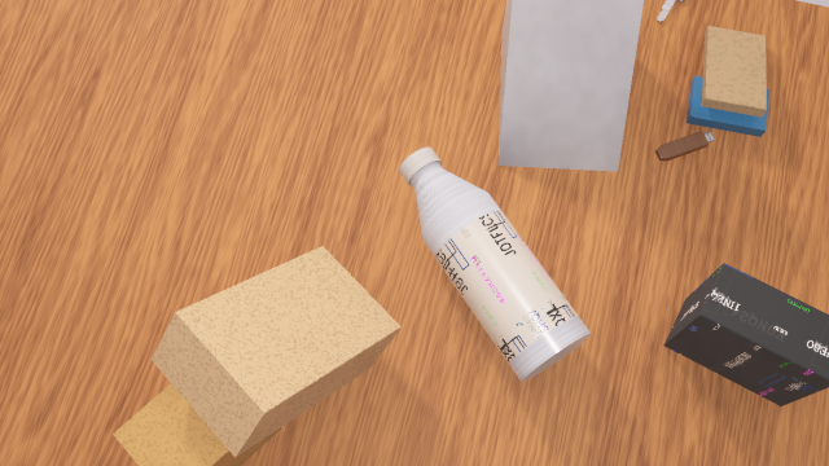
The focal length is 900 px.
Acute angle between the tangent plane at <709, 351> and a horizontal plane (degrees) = 90
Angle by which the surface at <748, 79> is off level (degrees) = 13
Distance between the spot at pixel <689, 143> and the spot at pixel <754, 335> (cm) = 19
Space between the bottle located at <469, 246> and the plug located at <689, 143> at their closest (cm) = 14
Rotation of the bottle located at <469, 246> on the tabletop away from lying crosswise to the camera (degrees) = 57
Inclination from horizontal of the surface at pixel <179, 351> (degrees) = 49
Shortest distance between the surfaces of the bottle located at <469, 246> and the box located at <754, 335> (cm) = 6
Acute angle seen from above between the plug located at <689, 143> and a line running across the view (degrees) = 21
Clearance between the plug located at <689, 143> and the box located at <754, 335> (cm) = 11
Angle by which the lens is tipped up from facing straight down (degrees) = 20
